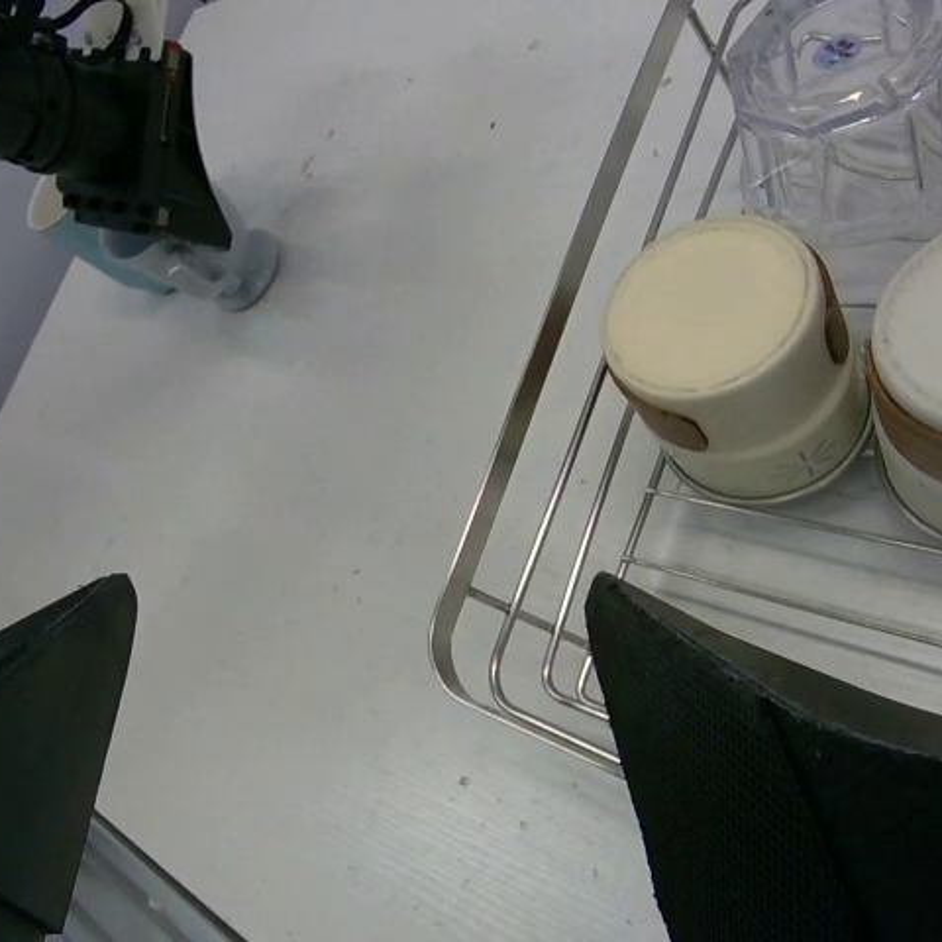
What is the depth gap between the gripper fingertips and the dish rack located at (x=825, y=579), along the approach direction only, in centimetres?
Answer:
7.3 cm
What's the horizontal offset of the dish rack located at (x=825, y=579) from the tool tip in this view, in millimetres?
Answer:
right by 174 mm
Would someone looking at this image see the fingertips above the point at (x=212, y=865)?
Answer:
yes
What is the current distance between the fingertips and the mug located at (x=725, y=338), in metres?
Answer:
0.143 m
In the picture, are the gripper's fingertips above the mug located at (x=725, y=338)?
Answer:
no
